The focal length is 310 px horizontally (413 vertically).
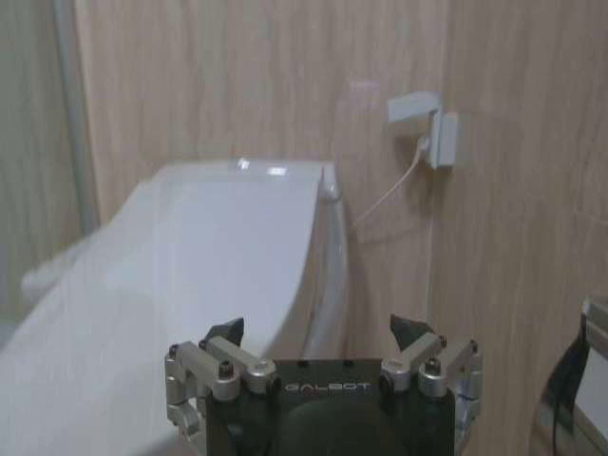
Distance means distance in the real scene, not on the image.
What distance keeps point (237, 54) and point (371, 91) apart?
38.7 centimetres

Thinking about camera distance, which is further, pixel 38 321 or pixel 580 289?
pixel 38 321

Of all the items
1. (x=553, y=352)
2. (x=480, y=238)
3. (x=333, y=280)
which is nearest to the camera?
(x=553, y=352)

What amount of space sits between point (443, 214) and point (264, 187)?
0.489 metres

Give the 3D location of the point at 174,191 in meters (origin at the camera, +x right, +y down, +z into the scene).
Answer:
(-0.258, -0.061, 0.598)

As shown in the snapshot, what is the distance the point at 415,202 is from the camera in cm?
82.5

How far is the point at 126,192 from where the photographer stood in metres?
0.947

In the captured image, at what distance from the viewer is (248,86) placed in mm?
876

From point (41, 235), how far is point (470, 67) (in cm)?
118.3

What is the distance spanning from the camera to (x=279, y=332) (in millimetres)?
346

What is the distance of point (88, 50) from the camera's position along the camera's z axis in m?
0.921

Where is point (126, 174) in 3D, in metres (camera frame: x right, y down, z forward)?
(-0.557, -0.136, 0.945)

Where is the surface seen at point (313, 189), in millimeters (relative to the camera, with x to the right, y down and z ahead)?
(14, -60, 566)

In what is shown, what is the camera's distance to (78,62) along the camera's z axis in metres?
0.939

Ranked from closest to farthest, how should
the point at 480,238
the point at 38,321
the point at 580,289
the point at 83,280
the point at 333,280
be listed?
the point at 580,289 → the point at 38,321 → the point at 83,280 → the point at 480,238 → the point at 333,280

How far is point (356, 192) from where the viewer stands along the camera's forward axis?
2.838 ft

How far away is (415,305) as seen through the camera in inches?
33.41

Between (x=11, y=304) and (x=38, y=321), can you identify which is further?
(x=11, y=304)

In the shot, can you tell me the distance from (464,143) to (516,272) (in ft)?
0.973

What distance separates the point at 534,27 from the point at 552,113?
11.1 cm

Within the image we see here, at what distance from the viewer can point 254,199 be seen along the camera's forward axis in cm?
55.8

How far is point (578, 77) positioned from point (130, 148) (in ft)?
3.387

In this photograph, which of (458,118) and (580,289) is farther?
(458,118)
